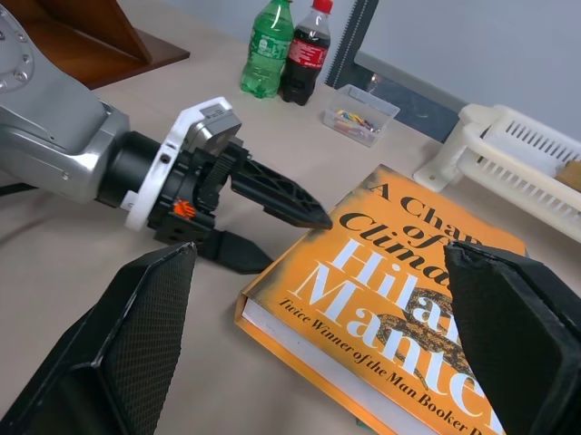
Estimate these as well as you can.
Which object, the spot at (438, 227) or the spot at (276, 397), has more distance to the camera? -> The spot at (438, 227)
